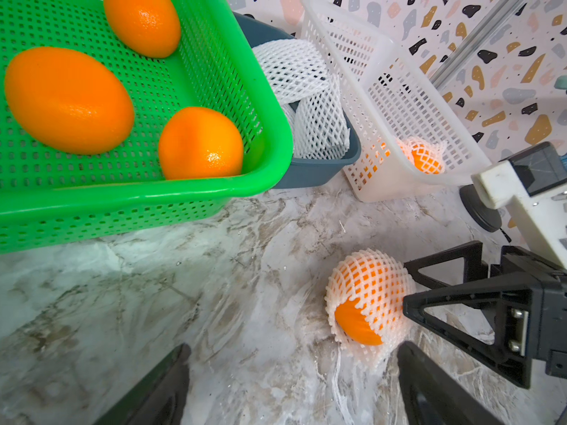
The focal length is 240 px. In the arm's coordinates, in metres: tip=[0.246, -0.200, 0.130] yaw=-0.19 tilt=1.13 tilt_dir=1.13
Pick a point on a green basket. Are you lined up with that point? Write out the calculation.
Green basket: pixel (9, 217)
Spot straight below the gripper: (222, 375)
Gap right in the image ≈ -0.113 m
Gap up in the image ≈ 0.043 m
Image right, in the arm's axes = (cos(yaw), sin(yaw)) = (cos(-0.19), sin(-0.19)) = (0.982, -0.189)
Image up, in the arm's axes = (-sin(yaw), cos(yaw)) = (0.189, 0.982)
Move = gap right * image right + gap up * image up = -0.113 * (0.982, -0.189) + 0.043 * (0.189, 0.982) = (-0.103, 0.064) m
Goal = tip + move = (0.246, -0.200) + (-0.103, 0.064) = (0.143, -0.136) m
Distance to move = sqrt((-0.103)^2 + 0.064^2) = 0.121 m
Lined up (within 0.02 m)? 0.121 >= 0.02, so no
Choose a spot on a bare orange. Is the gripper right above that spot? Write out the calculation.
Bare orange: pixel (201, 151)
Spot straight below the gripper: (222, 375)
Gap right in the image ≈ -0.055 m
Gap up in the image ≈ 0.133 m
Image right, in the arm's axes = (cos(yaw), sin(yaw)) = (cos(-0.19), sin(-0.19)) = (0.982, -0.189)
Image up, in the arm's axes = (-sin(yaw), cos(yaw)) = (0.189, 0.982)
Move = gap right * image right + gap up * image up = -0.055 * (0.982, -0.189) + 0.133 * (0.189, 0.982) = (-0.029, 0.141) m
Goal = tip + move = (0.246, -0.200) + (-0.029, 0.141) = (0.217, -0.059) m
Distance to move = sqrt((-0.029)^2 + 0.141^2) = 0.144 m
Lined up (within 0.02 m)? 0.144 >= 0.02, so no
